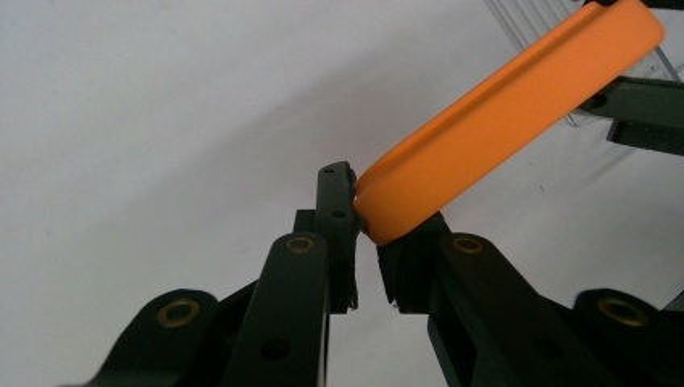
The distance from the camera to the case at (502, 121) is 84 mm.
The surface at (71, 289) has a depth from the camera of 201 mm.
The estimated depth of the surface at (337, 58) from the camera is 232 mm.
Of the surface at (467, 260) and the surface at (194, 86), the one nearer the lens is the surface at (467, 260).
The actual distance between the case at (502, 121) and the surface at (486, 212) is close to 168 mm.
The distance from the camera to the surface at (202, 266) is 212 mm.
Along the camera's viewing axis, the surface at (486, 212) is 238 mm out.
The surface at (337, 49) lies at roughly 232 mm from the camera.
